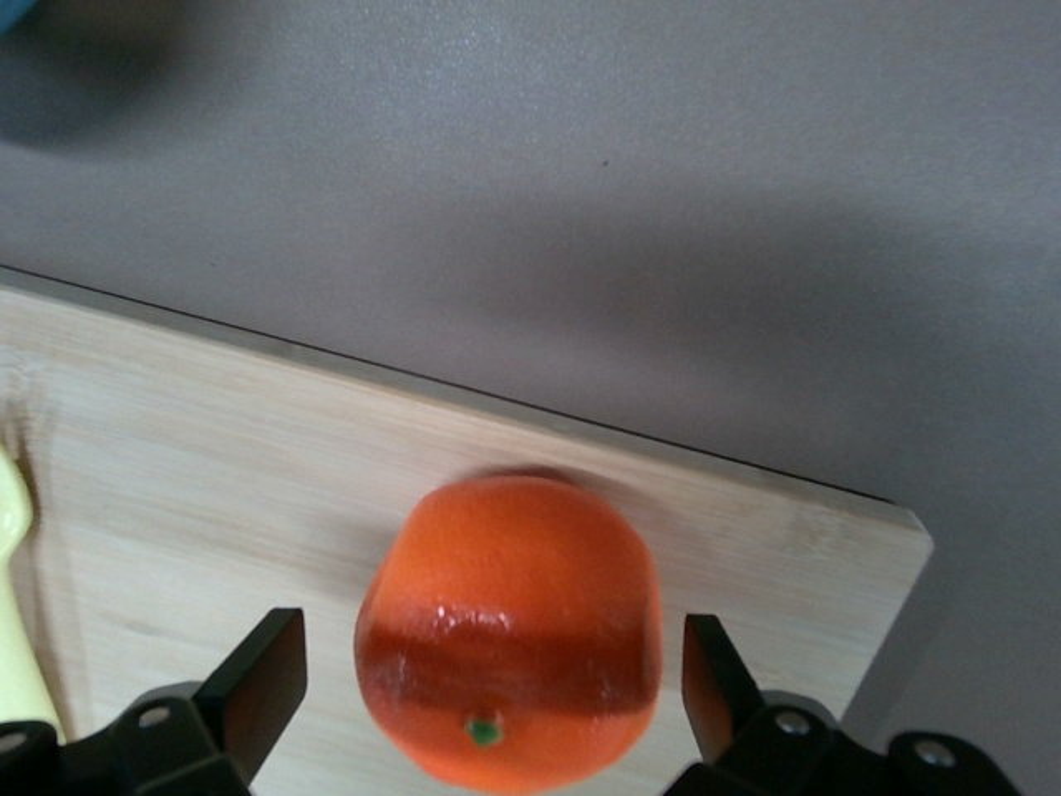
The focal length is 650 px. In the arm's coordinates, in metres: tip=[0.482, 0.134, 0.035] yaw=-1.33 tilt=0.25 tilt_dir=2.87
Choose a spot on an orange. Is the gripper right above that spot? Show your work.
Orange: at (509, 639)
Going straight down, the gripper lands at: (495, 648)
Gap right in the picture ≈ 0.008 m
Gap up in the picture ≈ 0.026 m
Picture right, in the arm's axes = (cos(yaw), sin(yaw)) = (cos(-1.33), sin(-1.33)) = (0.238, -0.971)
Picture up, in the arm's axes = (-sin(yaw), cos(yaw)) = (0.971, 0.238)
Move = gap right × picture right + gap up × picture up = 0.008 × (0.238, -0.971) + 0.026 × (0.971, 0.238) = (0.027, -0.002) m
Goal = tip + move = (0.482, 0.134) + (0.027, -0.002) = (0.509, 0.132) m
Length of the move = √(0.027² + (-0.002)²) = 0.027 m
Lined up (within 0.02 m)? 0.027 ≥ 0.02, so no
